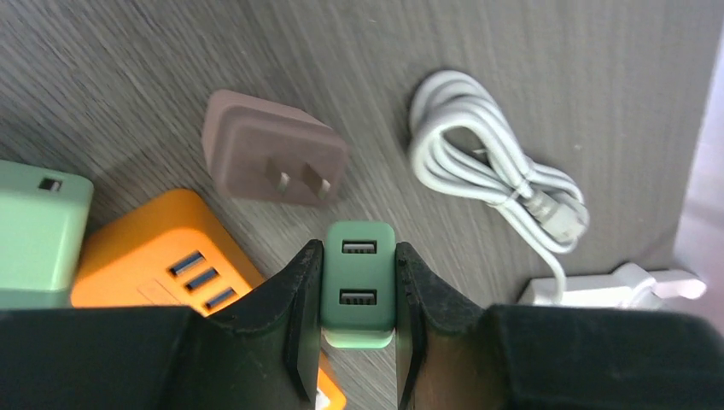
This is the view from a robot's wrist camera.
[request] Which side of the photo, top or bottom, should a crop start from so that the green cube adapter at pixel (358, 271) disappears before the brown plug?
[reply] bottom
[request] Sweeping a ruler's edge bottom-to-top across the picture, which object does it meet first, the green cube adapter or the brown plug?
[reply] the green cube adapter
